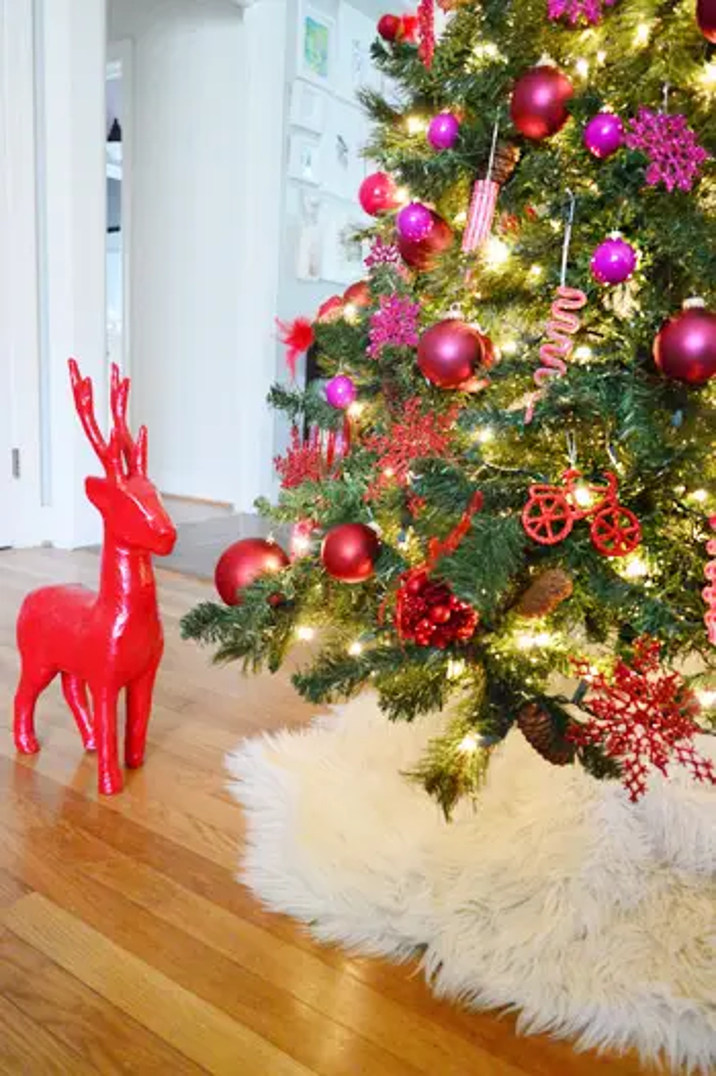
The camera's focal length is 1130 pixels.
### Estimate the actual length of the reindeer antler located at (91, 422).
~0.5 feet

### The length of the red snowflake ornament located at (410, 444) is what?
~0.5 feet

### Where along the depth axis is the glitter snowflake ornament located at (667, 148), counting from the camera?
~3.5 feet

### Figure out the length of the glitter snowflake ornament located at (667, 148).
~0.3 feet

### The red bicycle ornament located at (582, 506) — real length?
~0.4 feet

